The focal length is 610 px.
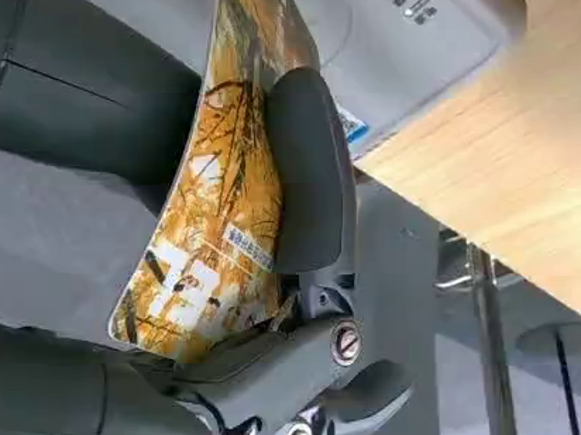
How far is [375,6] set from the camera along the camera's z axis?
0.15m

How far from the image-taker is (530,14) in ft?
0.61

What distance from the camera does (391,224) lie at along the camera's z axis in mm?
1375

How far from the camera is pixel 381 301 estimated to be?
1267 mm

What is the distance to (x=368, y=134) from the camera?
0.19 metres
